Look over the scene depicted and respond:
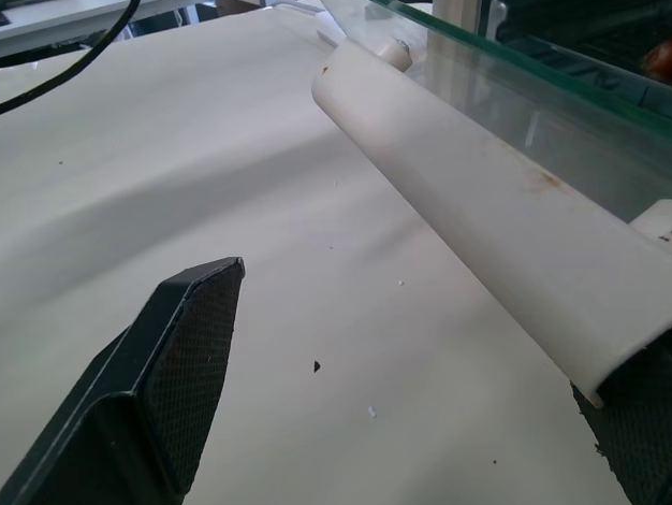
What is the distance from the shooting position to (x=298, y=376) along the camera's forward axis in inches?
7.74

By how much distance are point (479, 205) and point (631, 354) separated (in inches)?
1.34

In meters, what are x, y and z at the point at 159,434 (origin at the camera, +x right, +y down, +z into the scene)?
(-0.026, 0.027, 0.061)

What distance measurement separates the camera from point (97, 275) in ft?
0.87

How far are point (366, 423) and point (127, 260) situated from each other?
0.19 meters

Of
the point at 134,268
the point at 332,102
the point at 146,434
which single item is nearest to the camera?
the point at 146,434

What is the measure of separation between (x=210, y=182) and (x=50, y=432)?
0.29m

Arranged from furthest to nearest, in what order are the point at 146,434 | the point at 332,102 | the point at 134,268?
the point at 134,268
the point at 332,102
the point at 146,434

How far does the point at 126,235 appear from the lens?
293 mm

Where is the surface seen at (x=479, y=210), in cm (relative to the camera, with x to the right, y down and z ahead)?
(2.7, -0.8, 8.1)

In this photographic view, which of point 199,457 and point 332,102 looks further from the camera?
point 332,102

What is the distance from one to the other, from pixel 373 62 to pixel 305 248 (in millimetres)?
159

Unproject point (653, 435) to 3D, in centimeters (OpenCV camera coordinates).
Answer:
(4.6, 2.7, 6.2)

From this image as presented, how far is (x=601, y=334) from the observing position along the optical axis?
0.208 feet

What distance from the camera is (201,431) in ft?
0.24

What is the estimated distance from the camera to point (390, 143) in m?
0.10

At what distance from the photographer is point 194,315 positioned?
0.07 m

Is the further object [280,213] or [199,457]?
[280,213]

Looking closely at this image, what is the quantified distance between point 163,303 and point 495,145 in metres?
0.07

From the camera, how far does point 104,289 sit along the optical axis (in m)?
0.26

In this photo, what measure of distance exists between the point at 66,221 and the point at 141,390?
0.31 m

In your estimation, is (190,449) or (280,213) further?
(280,213)

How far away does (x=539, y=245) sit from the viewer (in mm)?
71
